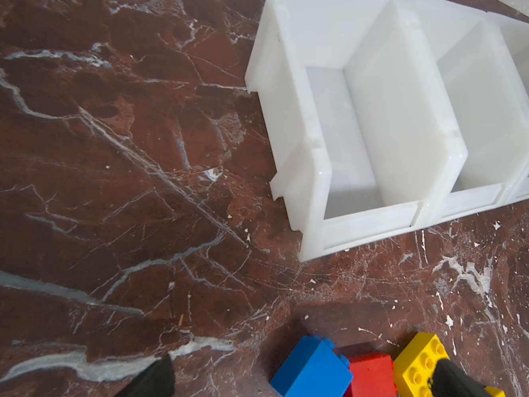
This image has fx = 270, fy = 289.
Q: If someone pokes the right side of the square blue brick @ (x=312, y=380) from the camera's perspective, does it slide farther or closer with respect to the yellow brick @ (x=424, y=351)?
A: farther
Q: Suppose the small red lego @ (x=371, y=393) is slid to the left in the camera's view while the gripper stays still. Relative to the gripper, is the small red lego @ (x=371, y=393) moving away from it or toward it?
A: toward it
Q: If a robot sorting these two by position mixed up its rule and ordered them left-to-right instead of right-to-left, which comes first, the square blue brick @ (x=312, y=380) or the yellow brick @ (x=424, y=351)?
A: the square blue brick
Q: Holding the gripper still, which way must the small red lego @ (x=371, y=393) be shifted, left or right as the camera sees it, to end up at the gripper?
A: left
